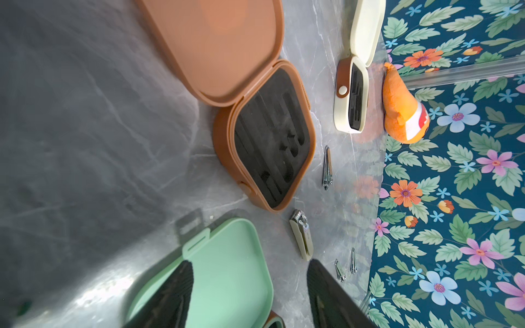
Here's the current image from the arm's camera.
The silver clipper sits 22.2 cm from the gripper's fingertips.
